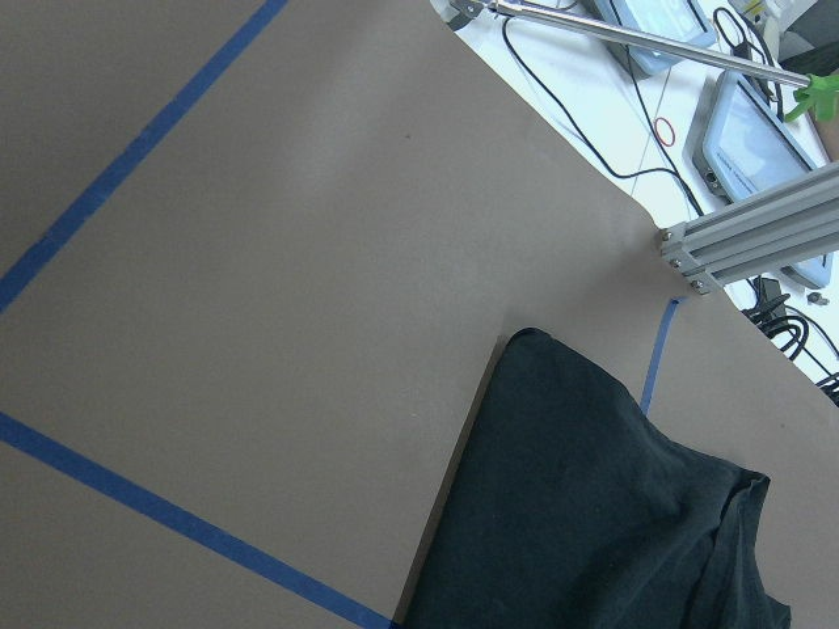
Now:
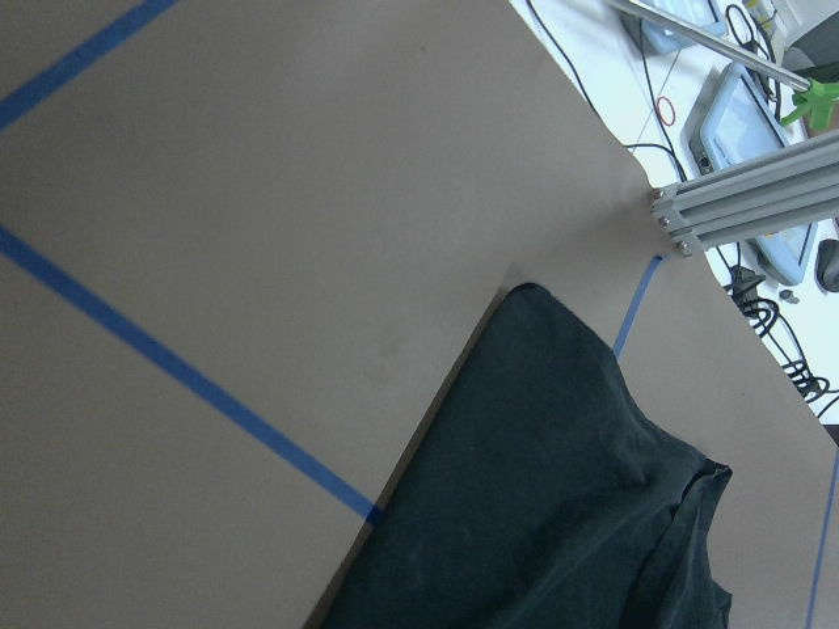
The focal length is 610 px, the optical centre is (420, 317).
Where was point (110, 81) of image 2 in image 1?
[95, 242]
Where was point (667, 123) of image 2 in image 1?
[668, 144]
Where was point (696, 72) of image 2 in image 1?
[691, 84]
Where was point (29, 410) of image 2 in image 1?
[49, 597]
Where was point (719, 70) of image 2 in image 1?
[714, 78]
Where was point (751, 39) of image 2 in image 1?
[744, 41]
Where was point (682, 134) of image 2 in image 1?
[684, 152]
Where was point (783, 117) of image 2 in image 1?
[786, 113]
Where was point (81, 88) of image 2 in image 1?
[67, 255]
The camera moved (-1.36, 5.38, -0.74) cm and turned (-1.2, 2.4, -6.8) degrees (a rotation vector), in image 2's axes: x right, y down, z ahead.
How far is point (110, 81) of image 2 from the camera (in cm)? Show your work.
Same point in image 1: (95, 242)
Lens distortion: small
Corrected for the turn = (95, 242) rotated by (1.2, -2.4, 6.8) degrees = (73, 187)
Parallax in y = 187 - 81 = 106 px
Pixels from centre = 187 - 317 = -130 px
Depth = (focal length * move down - pixels from centre * move ahead) / parallax = (610 * 5.38 - (-130) * (-0.74)) / 106 = (3281.8 - 96.2) / 106 = 3185.6 / 106 = 30.1 cm
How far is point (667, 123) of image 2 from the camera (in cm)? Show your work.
Same point in image 1: (668, 144)
Lens distortion: small
Corrected for the turn = (668, 144) rotated by (1.2, -2.4, 6.8) degrees = (659, 162)
Parallax in y = 162 - 123 = 39 px
Pixels from centre = 162 - 317 = -155 px
Depth = (focal length * move down - pixels from centre * move ahead) / parallax = (610 * 5.38 - (-155) * (-0.74)) / 39 = (3281.8 - 114.7) / 39 = 3167.1 / 39 = 81.2 cm
